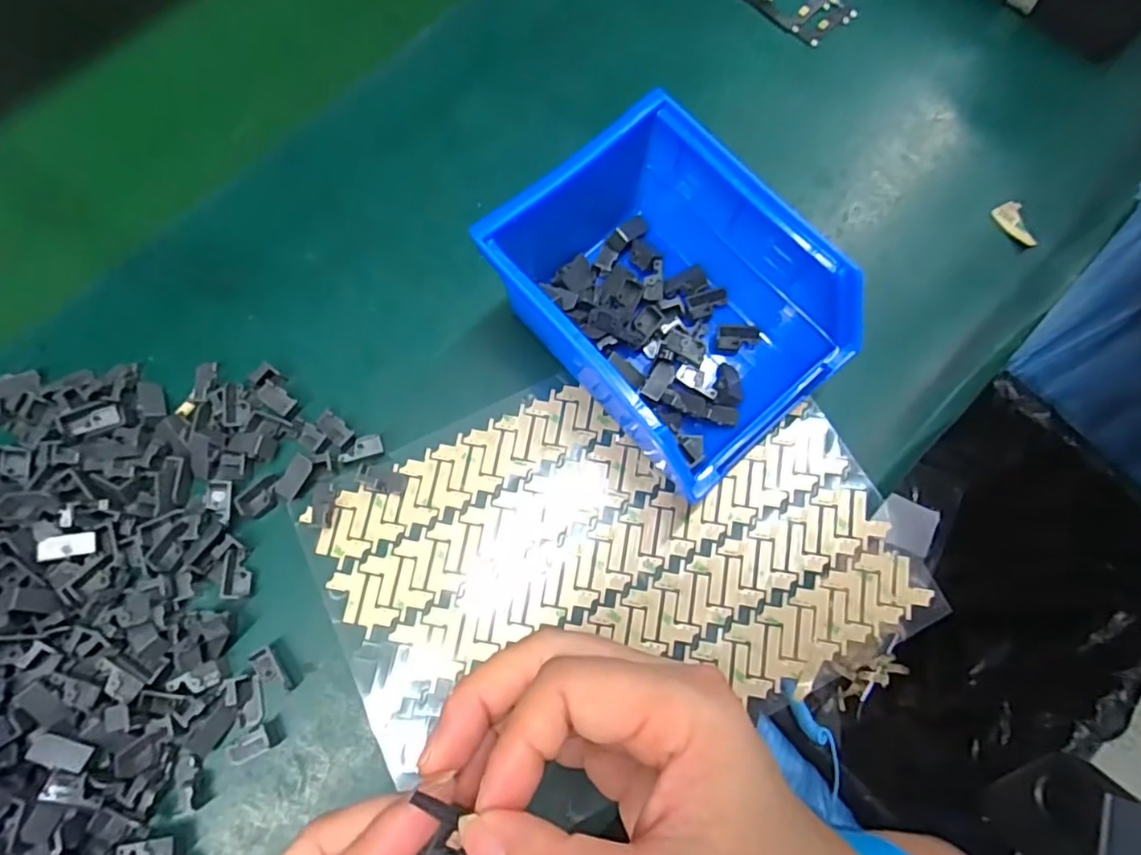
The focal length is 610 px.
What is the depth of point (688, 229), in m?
0.235
